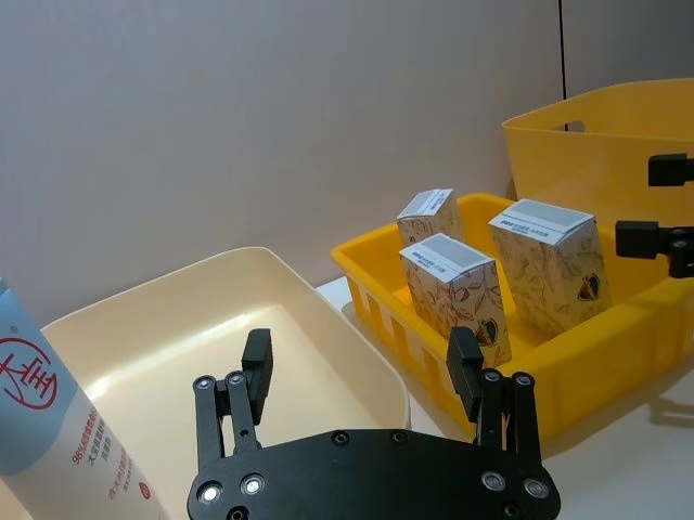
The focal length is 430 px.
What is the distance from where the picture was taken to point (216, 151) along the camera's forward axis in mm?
430

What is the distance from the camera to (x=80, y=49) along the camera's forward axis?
0.363m

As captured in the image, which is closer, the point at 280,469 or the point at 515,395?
the point at 280,469

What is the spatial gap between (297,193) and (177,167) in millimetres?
127

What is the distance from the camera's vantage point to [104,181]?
1.320 ft

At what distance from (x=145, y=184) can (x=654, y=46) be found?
69.4 cm

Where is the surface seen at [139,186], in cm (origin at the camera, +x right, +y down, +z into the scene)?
(-20.2, -7.4, 41.5)

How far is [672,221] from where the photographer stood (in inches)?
13.77

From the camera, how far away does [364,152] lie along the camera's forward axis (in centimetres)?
48.8

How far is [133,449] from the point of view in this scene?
33.8 cm

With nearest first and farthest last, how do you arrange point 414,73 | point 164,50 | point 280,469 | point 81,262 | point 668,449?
point 280,469
point 668,449
point 164,50
point 81,262
point 414,73

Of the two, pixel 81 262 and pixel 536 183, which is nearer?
pixel 81 262

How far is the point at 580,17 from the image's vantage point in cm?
53.7

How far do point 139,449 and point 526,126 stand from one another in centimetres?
53.9

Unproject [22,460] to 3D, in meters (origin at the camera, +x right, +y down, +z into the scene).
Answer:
(-0.136, 0.084, 0.178)

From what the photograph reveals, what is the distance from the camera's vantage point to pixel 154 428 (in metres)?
0.354

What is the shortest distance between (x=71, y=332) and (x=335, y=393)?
0.273 m

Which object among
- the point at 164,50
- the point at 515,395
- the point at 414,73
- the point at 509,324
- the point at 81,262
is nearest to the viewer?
the point at 515,395

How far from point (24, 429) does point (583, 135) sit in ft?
1.489

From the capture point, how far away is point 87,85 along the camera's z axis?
37.2 cm

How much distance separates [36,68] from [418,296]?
36.8 centimetres

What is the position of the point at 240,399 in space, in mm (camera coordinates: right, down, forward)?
(-37, 49, 150)
